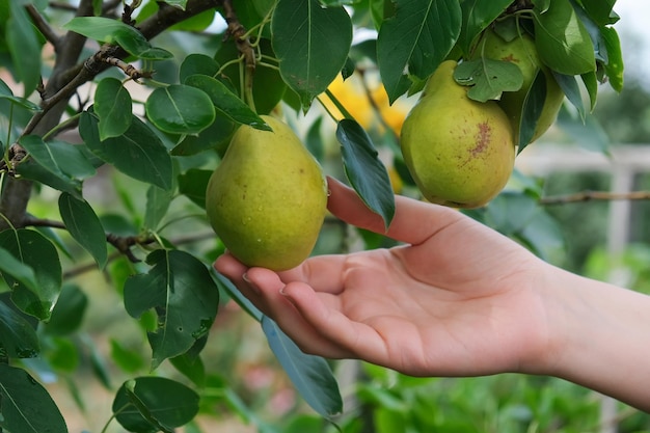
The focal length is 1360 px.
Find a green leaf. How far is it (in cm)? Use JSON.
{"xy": [173, 301], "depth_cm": 73.9}
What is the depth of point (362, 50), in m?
0.974
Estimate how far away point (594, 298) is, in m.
0.862
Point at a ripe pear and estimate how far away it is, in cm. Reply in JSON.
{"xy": [268, 196], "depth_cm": 70.0}
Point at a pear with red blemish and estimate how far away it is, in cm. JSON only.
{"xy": [457, 143], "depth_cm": 69.0}
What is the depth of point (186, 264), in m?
0.761
